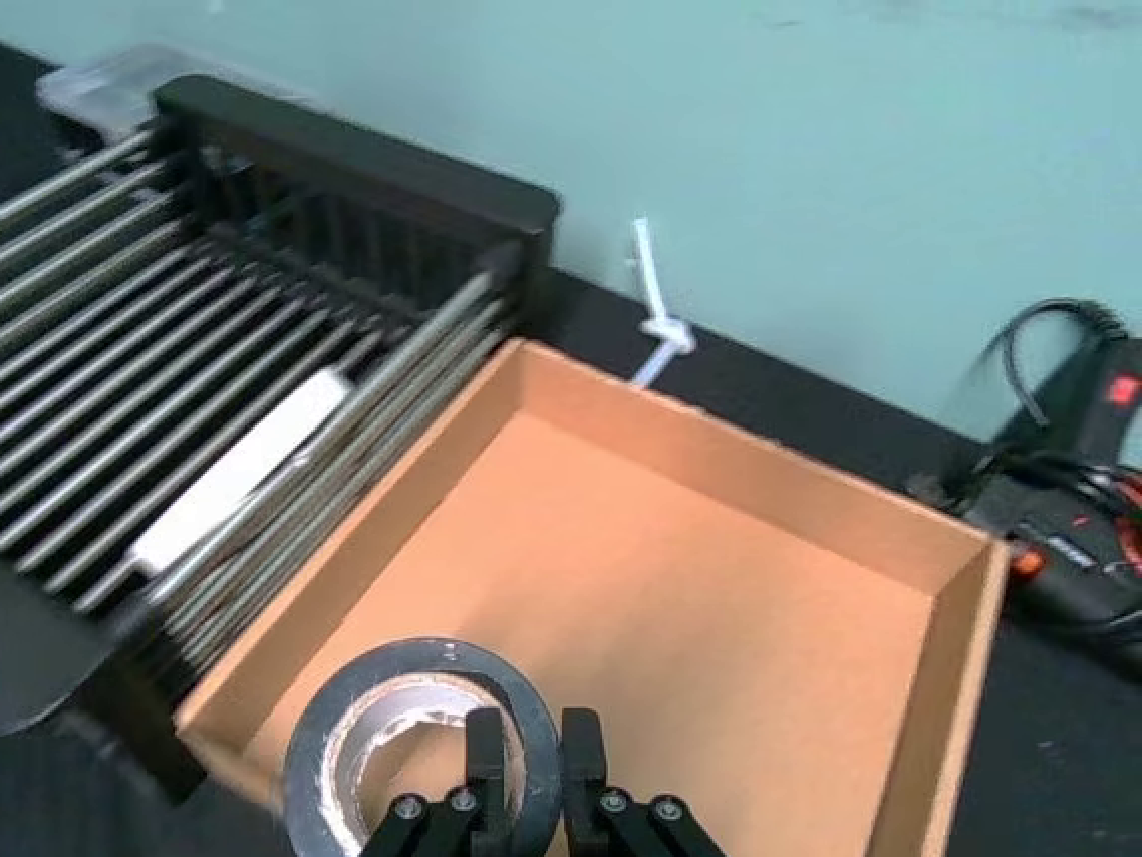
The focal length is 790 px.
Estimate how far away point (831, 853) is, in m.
0.242
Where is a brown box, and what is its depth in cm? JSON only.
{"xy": [773, 627], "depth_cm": 29.3}
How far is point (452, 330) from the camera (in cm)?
30.1
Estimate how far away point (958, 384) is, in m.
0.356
